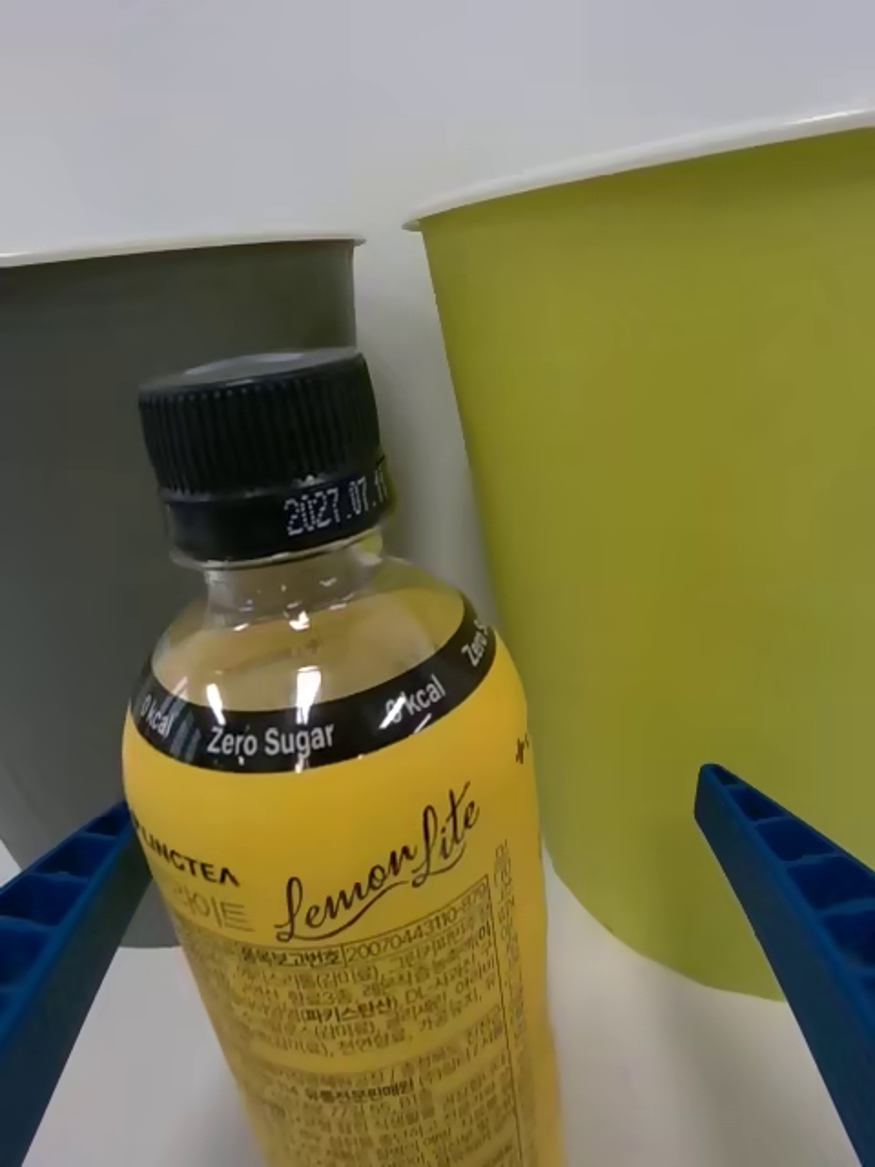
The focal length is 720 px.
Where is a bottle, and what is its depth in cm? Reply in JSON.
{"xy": [332, 792], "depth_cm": 8.7}
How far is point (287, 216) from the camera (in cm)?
29.9
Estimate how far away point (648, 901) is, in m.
0.224
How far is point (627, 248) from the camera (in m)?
0.127
